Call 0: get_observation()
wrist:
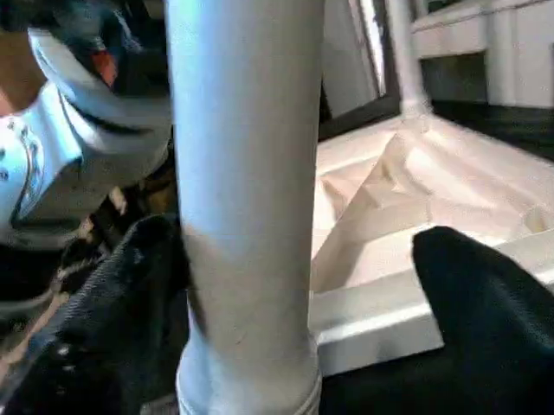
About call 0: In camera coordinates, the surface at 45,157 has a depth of 17 cm.
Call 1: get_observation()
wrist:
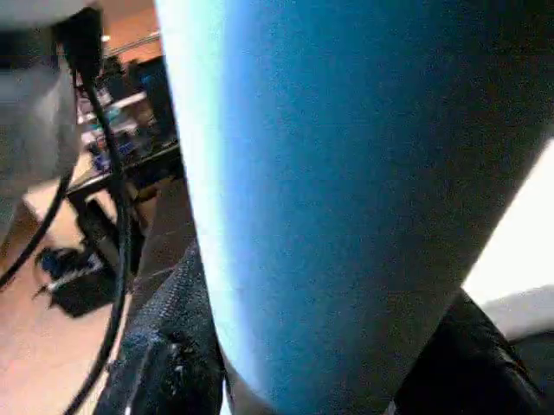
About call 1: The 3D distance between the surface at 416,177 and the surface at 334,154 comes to 1 cm.
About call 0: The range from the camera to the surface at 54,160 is 16 cm.
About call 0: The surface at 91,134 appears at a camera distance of 15 cm.
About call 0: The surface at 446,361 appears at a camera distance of 25 cm.
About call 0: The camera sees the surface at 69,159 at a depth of 16 cm.
